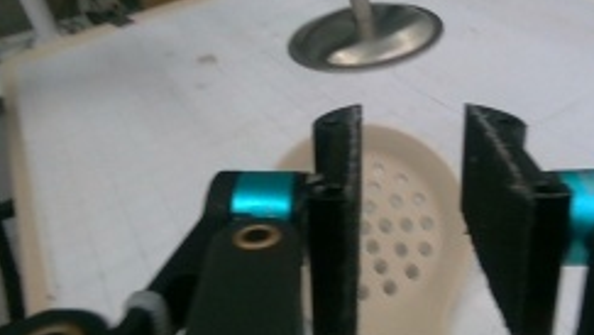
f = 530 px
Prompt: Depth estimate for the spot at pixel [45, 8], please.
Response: 217 cm

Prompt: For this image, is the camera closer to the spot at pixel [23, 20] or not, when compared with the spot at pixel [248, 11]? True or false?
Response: false

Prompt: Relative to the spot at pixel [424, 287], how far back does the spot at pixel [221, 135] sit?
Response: 15 cm

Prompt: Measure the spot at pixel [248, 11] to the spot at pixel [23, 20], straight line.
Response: 232 cm

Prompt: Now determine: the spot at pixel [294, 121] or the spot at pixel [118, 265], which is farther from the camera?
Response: the spot at pixel [294, 121]

